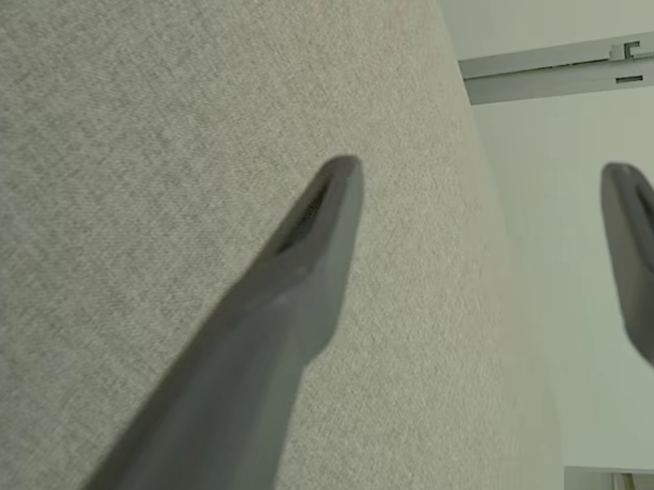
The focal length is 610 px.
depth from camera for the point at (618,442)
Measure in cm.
119.4 centimeters
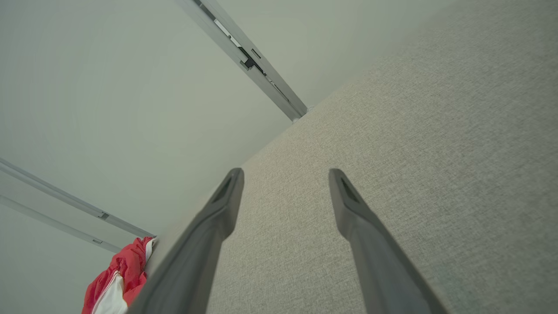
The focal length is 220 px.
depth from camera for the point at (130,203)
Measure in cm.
93.9 centimeters
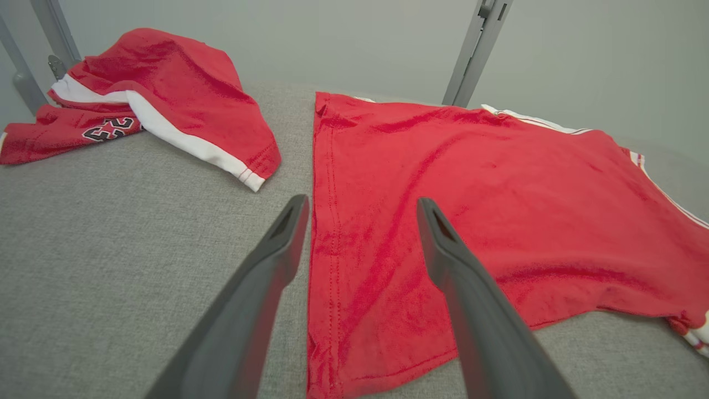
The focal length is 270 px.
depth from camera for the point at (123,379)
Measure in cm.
12.1 centimeters
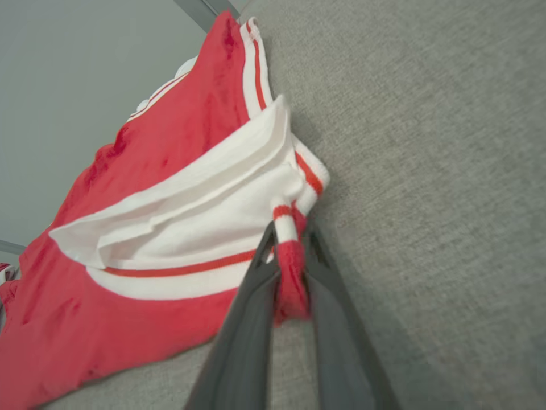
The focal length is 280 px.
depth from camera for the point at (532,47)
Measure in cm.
7.8 centimeters
